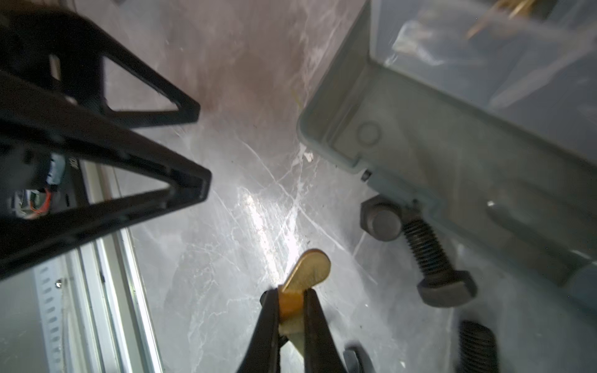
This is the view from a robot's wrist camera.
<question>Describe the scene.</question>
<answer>Black gripper fingers reach over a scratched, shiny grey surface, with a small gold-coloured metal piece at the tips of the lower ones. Dark threaded bolts lie beside a grey plastic bin on the right. A metal rail runs along the left side.</answer>
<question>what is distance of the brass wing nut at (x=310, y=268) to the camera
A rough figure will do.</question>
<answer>9cm</answer>
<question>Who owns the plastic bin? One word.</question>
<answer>Unknown</answer>
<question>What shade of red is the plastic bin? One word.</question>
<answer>Grey</answer>
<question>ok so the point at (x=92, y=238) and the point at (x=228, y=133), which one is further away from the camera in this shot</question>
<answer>the point at (x=228, y=133)</answer>
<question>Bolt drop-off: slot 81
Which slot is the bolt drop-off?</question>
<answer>Slot 81</answer>
